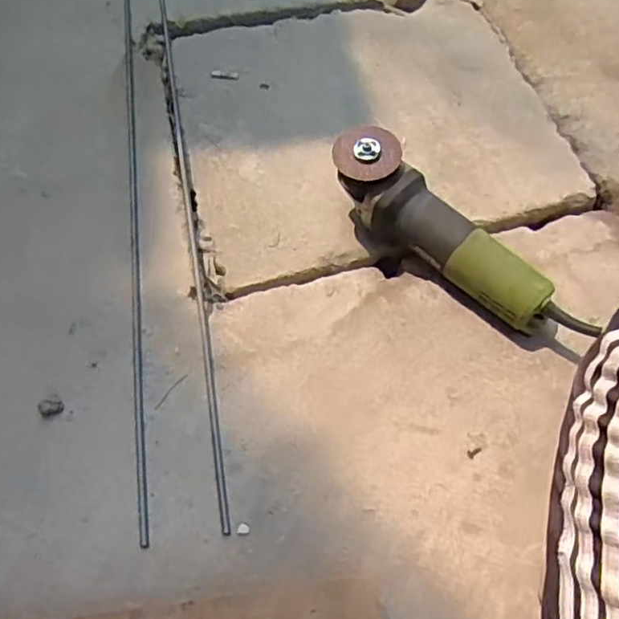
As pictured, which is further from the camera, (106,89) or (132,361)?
(106,89)

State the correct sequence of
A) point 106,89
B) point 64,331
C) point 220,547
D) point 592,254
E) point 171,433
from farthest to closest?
point 106,89 → point 592,254 → point 64,331 → point 171,433 → point 220,547

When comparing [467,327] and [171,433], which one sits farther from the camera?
[467,327]

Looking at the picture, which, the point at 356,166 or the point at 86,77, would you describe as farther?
the point at 86,77

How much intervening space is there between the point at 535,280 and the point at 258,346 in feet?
0.962

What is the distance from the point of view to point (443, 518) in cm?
54.4

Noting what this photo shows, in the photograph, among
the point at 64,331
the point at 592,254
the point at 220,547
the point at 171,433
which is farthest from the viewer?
the point at 592,254

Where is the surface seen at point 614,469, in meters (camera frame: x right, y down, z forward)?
(0.140, 0.073, 0.279)

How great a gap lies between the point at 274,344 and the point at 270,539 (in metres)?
0.195

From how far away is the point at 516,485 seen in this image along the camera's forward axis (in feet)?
1.832

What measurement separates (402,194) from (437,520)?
13.20 inches

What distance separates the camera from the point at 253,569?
519 mm

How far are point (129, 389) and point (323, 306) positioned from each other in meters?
0.221

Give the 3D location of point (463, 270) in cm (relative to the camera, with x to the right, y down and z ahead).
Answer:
(16.2, -4.1, 63.3)

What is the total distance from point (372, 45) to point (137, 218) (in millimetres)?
483

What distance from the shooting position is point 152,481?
56.1 cm

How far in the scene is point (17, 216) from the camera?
715 mm

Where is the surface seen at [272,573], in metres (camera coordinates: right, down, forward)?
(-0.031, 0.224, 0.518)

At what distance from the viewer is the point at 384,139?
67.9 centimetres

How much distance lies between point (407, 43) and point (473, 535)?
2.425 feet

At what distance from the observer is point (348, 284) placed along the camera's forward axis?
2.252 ft

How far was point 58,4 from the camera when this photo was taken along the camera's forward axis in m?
0.990

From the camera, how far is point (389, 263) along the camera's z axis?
0.741 metres
